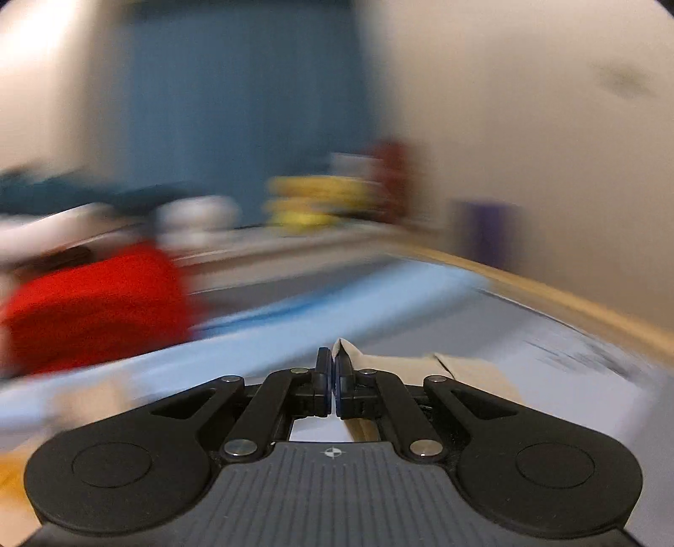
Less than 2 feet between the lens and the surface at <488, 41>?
No.
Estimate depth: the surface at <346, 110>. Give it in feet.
Somewhere near 5.9 feet.
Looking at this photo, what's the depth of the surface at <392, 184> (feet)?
I'd say 4.2 feet.
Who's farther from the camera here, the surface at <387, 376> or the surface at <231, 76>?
My answer is the surface at <231, 76>.
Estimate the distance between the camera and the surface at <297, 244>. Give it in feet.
It's 3.9 feet away.
